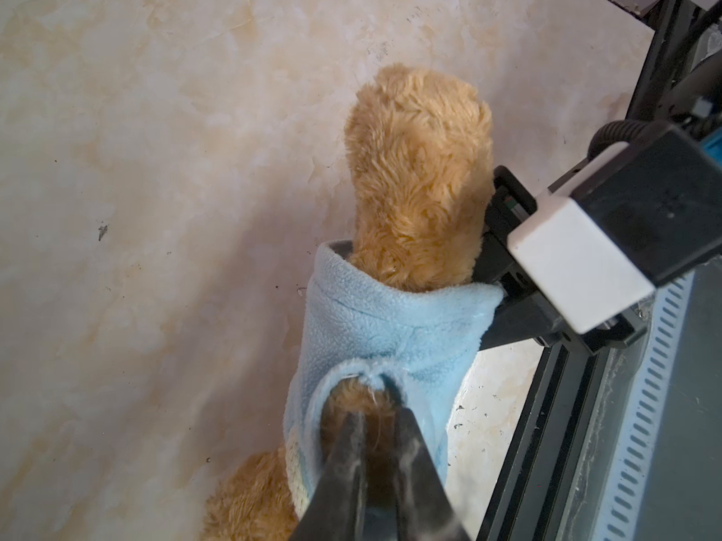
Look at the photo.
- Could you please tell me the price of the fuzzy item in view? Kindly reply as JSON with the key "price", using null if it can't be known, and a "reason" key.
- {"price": null, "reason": "The photo does not show what it cost."}
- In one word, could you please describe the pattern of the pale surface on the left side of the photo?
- Marbled
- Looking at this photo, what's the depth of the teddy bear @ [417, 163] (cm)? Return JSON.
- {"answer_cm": 11.2}
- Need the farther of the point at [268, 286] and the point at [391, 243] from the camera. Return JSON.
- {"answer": "point at [268, 286]"}
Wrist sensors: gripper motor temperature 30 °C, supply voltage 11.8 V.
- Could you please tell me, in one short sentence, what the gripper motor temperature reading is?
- The gripper motor temperature reading is 30 °C.
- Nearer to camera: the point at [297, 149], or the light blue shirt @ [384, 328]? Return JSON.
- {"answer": "light blue shirt @ [384, 328]"}
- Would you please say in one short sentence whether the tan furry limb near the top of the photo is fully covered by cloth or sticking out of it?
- It is sticking out of the cloth.
